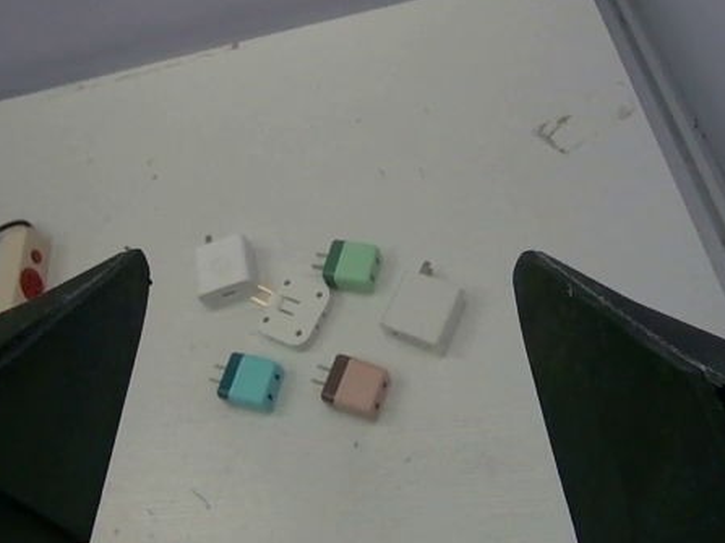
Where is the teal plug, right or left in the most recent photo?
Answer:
Left
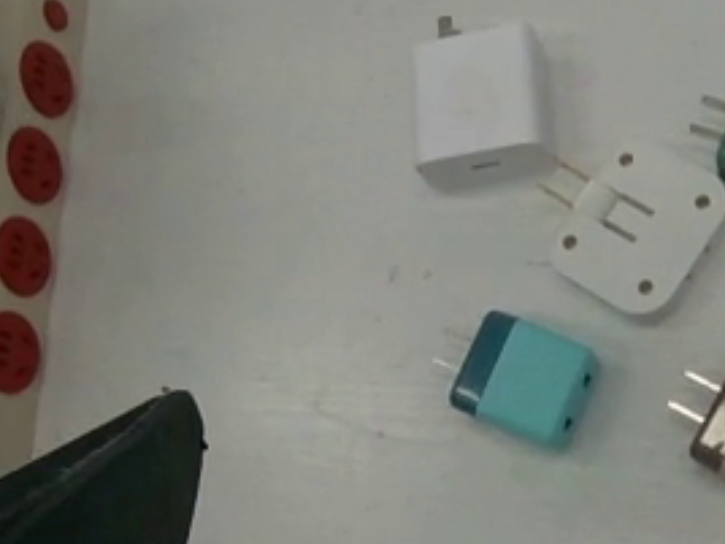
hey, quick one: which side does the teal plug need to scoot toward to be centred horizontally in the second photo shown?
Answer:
Left
